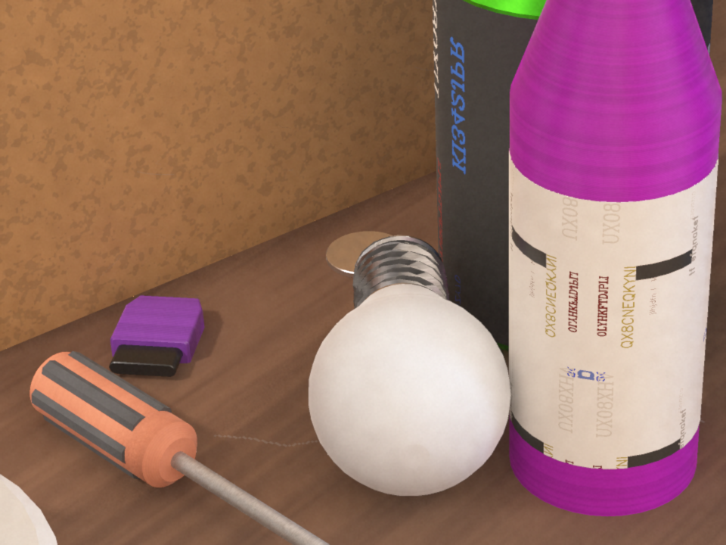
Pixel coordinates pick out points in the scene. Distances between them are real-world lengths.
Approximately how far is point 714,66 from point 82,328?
10.18 inches

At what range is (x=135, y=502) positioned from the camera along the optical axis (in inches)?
18.71

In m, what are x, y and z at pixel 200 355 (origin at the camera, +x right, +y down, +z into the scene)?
(-0.046, 0.023, 0.530)

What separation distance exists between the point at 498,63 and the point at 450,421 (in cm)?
9.4

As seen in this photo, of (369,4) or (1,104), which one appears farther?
(369,4)

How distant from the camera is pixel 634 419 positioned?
0.45 metres

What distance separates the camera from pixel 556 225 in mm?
424

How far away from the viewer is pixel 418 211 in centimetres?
59.2

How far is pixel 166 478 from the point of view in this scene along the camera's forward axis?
1.552ft

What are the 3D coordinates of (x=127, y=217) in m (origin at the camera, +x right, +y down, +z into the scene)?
(-0.069, -0.016, 0.543)

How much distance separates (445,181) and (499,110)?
3.9 cm

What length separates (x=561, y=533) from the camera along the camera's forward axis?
45.9cm

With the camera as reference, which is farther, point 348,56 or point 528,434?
point 348,56

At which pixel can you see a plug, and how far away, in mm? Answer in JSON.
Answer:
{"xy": [156, 335], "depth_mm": 525}

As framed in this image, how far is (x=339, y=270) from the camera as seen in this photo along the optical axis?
56.2 centimetres

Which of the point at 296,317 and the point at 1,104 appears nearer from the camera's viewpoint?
the point at 1,104

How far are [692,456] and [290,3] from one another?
180 mm

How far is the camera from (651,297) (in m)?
0.43
